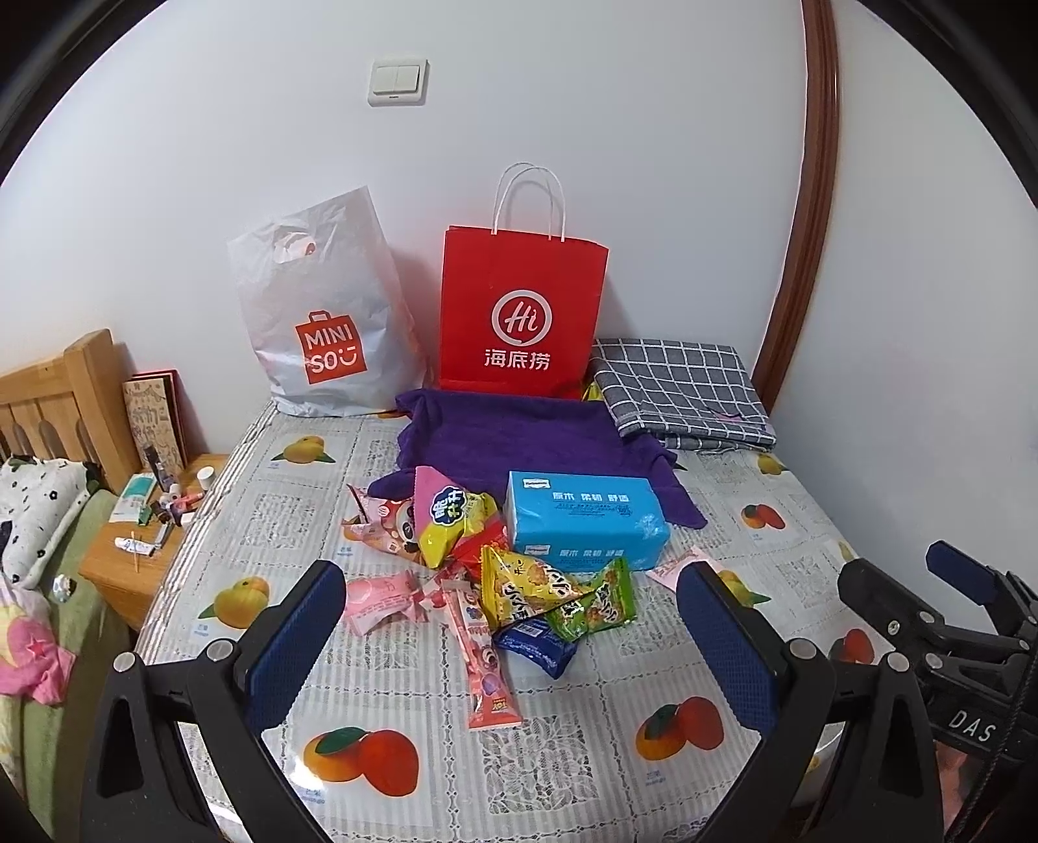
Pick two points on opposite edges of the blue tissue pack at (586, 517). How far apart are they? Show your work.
Real size ≈ 9.8 cm
Edges: (584, 572), (589, 475)
Size in pixels = √((589 − 584)² + (572 − 475)²) = 97 px
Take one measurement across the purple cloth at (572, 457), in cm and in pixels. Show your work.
Real size ≈ 35.0 cm
Edges: (398, 441), (672, 467)
Size in pixels = √((672 − 398)² + (467 − 441)²) = 275 px
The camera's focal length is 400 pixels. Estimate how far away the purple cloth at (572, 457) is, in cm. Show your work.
Depth = focal length × real size / size in pixels = 400 × 35.0 / 275 = 50.9 cm
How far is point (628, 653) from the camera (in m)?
0.30
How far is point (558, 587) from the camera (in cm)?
29.2
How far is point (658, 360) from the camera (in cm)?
68.1
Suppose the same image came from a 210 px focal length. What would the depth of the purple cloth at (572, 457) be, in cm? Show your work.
Depth = focal length × real size / size in pixels = 210 × 35.0 / 275 = 26.7 cm
